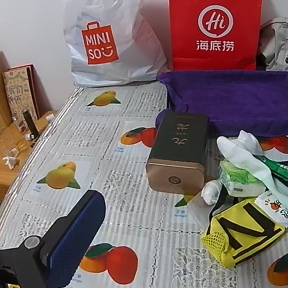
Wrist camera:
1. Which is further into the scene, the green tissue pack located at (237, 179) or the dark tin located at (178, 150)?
the dark tin
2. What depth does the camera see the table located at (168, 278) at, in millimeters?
around 251 mm
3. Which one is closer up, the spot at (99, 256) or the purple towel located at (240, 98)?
the spot at (99, 256)
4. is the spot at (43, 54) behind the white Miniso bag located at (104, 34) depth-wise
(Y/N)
Y
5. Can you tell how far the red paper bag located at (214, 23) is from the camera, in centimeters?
around 48.7 cm
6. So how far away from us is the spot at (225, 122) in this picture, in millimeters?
around 392 mm
